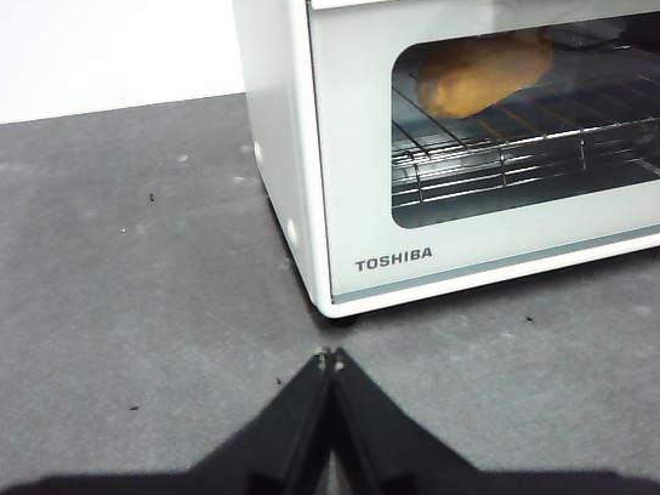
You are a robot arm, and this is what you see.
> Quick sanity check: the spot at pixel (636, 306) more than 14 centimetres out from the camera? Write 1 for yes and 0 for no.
1
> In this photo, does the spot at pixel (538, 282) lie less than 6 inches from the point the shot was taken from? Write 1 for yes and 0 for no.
0
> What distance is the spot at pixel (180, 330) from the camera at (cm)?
approximately 32.3 centimetres
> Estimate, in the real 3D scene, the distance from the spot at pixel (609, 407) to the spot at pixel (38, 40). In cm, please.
approximately 66.3 centimetres
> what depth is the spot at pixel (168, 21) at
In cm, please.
approximately 64.6 centimetres
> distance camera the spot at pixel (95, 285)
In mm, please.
approximately 368 millimetres
